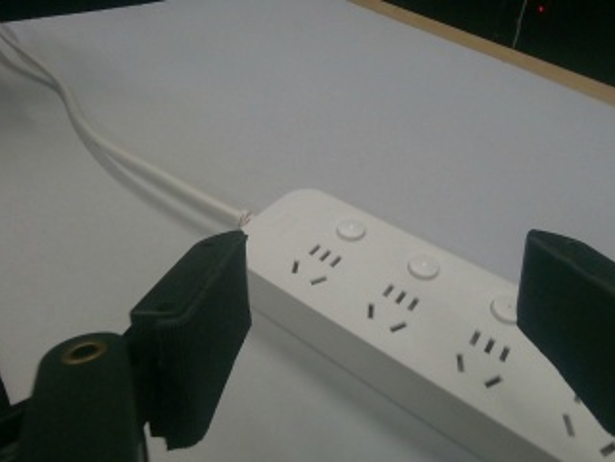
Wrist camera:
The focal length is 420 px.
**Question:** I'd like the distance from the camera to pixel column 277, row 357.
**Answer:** 19.8cm.

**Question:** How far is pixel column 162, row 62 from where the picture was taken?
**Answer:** Roughly 43.8cm.

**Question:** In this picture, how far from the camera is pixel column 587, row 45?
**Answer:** Estimated at 124.8cm.

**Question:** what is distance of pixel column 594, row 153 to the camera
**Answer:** The camera is 32.6cm from pixel column 594, row 153.

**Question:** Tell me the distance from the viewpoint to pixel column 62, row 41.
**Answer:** Looks like 47.2cm.

